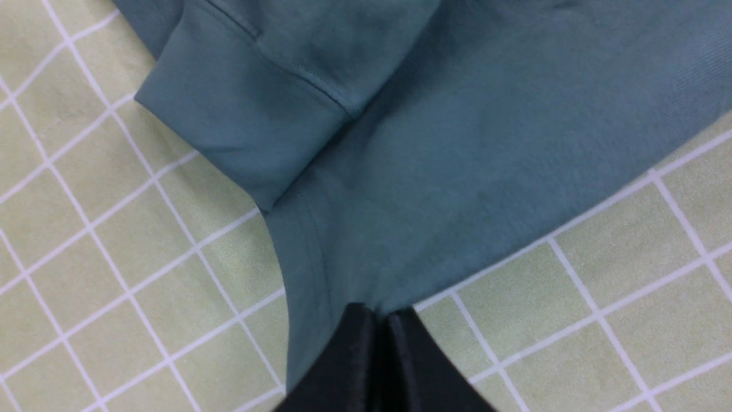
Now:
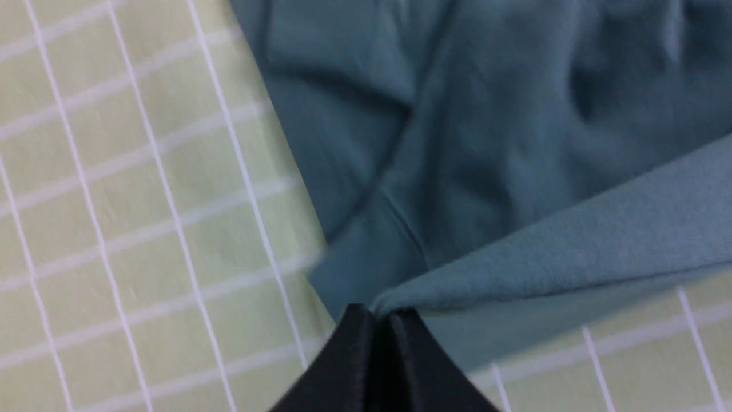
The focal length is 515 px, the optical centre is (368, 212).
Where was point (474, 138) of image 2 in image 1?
out of view
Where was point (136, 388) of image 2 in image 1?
[37, 306]
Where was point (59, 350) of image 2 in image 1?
out of view
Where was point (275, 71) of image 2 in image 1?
out of view
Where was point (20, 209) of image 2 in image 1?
out of view
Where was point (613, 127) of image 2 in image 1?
out of view
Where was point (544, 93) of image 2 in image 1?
out of view
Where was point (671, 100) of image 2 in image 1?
out of view
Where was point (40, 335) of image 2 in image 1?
out of view
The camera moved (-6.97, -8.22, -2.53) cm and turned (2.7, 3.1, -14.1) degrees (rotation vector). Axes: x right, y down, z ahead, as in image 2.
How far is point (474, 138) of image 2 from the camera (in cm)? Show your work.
In image 1: out of view, so can't triangulate
Estimated depth ≈ 24.7 cm
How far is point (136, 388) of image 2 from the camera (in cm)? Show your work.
In image 1: (37, 306)
Lens distortion: small
Corrected for the turn = (37, 306) rotated by (-2.7, -3.1, 14.1) degrees = (-23, 244)
Shift in x = -23 − 136 = -159 px
Pixels from centre = -23 − 368 = -391 px
Depth = (focal length × move right − pixels from centre × move ahead) ÷ shift = (515 × (-6.97) − (-391) × (-2.53)) ÷ (-159) = (-3589.55 − 989.23) ÷ (-159) = -4578.78 ÷ (-159) = 28.8 cm
